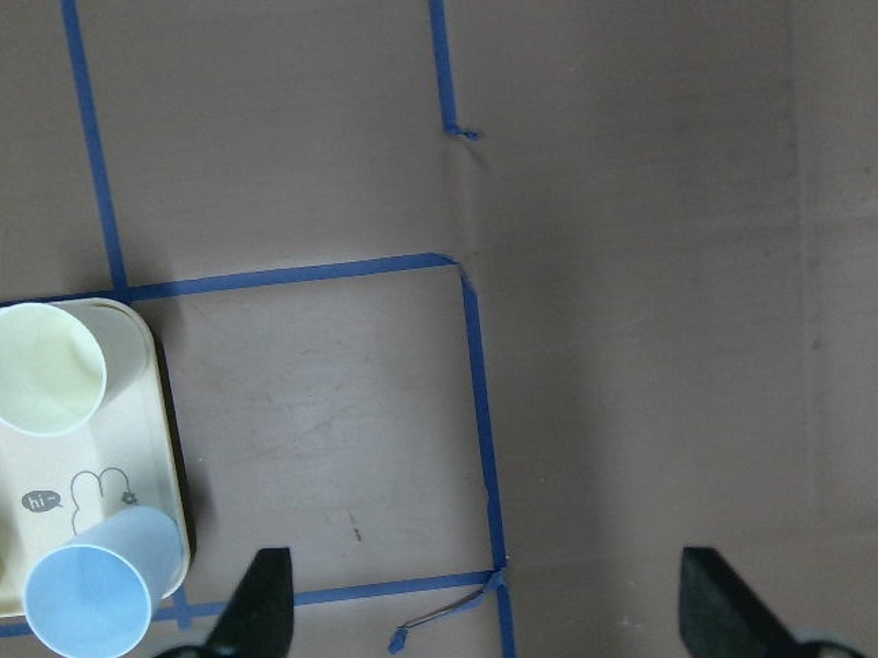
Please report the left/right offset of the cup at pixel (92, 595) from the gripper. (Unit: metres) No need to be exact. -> Just about 0.25 metres to the left.
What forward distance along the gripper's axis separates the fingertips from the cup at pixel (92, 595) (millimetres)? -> It's 251 millimetres.
